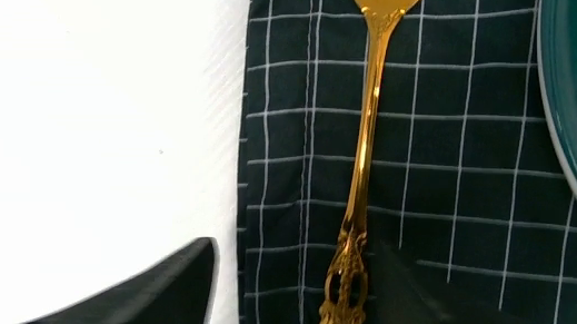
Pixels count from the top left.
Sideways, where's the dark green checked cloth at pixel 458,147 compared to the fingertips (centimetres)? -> Right by 5.2 centimetres.
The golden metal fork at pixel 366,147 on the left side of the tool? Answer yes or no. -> No.
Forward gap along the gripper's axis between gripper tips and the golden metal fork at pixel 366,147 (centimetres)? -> 2.2 centimetres.
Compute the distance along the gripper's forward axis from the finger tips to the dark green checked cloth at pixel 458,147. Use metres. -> 0.018 metres.
